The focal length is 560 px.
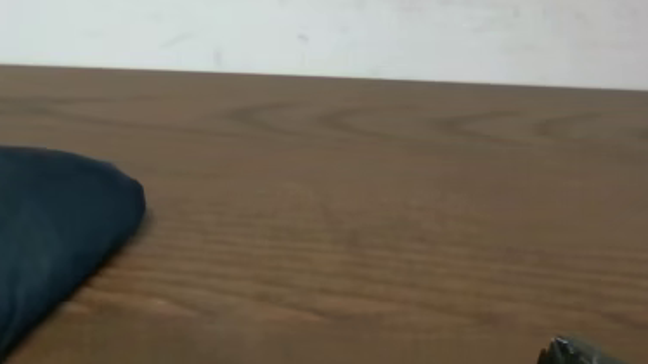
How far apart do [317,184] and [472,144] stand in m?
0.160

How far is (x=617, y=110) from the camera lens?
603 millimetres

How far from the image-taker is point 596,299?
361mm

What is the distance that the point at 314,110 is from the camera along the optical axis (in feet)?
1.797

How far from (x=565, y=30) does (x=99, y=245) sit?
1.699 feet

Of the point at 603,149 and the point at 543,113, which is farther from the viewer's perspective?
the point at 543,113

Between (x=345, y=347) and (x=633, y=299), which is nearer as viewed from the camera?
(x=345, y=347)

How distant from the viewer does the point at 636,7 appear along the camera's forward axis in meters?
0.601

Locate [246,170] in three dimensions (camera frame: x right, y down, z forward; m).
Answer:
(-0.062, -0.009, 0.447)

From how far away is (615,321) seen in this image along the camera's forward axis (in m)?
0.346

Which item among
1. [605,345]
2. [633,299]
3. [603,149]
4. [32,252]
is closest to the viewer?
[32,252]

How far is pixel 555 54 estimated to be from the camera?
62.3cm

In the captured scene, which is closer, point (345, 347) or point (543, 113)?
point (345, 347)

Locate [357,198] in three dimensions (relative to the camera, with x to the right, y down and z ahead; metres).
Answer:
(0.024, 0.012, 0.428)

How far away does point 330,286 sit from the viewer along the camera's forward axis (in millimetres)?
346

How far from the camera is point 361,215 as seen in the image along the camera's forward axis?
0.411 meters

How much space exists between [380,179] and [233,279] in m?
0.162

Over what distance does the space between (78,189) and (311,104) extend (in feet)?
0.909

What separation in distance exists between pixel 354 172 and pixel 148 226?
0.170 meters

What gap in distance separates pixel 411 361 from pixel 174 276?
147mm

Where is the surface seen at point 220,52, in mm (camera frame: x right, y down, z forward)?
(-112, -139, 596)

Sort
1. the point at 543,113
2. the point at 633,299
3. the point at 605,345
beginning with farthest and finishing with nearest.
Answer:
the point at 543,113, the point at 633,299, the point at 605,345

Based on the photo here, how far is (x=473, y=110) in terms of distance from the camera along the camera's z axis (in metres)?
0.576
